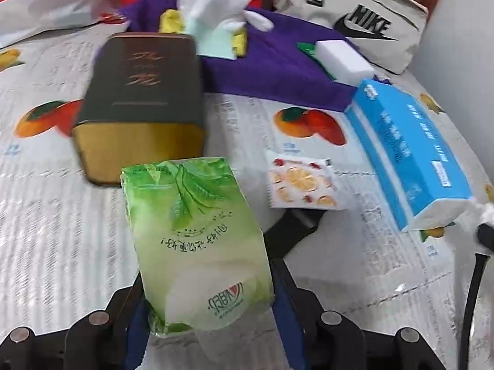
Want the Nike pouch closer to the image centre? Push it from which side, right or left?
right

To drag a cursor across this photo from the white sponge to the green tissue pack, which way would you move the mouse, right or left?
left

To drag the green tissue pack away from the white sponge, should I pull it rightward in the picture?
no

Would a camera move just long enough to touch the Nike pouch be too short to touch the small fruit-print sachet near (304, 182)?
no

With a dark bar growing down from the image's top, would the green tissue pack stay uncovered longer than the small fruit-print sachet near (304, 182)?
yes

